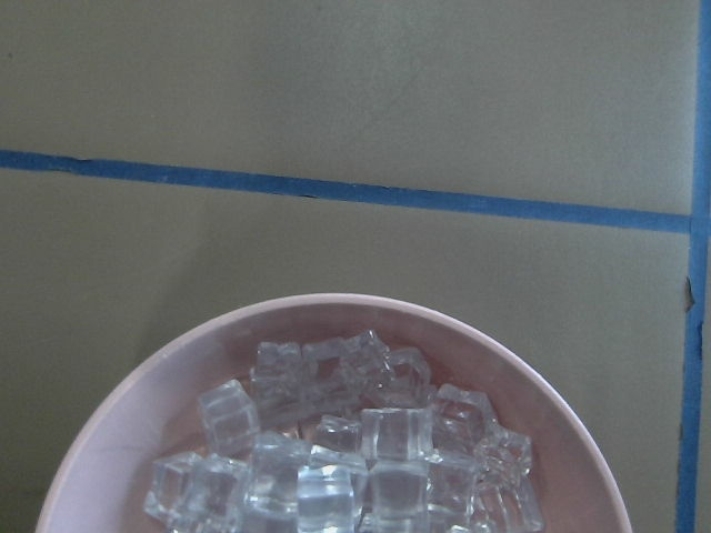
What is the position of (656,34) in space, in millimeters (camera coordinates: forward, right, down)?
(287, 168, -129)

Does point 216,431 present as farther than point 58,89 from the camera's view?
No

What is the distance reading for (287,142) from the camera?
0.917 feet

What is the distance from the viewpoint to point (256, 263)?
27.4cm

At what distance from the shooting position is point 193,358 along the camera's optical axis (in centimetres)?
18.9

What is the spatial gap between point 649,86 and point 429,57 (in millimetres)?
123

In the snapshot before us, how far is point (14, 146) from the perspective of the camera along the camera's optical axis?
0.910 feet

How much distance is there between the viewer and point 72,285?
272 millimetres

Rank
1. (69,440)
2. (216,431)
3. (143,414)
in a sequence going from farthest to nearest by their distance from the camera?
(69,440)
(216,431)
(143,414)

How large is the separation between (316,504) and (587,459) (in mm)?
96

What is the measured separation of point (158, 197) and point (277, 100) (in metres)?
0.083

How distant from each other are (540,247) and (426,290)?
66mm

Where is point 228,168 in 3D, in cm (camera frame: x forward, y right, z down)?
(27.8, -7.0, -5.2)

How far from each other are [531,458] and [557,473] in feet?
0.048

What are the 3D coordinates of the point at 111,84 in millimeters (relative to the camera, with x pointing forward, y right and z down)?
(281, -134, -98)

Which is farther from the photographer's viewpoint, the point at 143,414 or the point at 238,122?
the point at 238,122

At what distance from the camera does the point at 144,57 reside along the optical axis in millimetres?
282

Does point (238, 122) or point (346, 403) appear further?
point (238, 122)

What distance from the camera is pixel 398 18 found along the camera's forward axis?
0.937ft

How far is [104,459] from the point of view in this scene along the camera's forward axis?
0.189m

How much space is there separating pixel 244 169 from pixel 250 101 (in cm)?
3.8

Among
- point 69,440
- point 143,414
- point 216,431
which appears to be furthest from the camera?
point 69,440

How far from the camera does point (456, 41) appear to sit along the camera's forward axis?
28.5cm
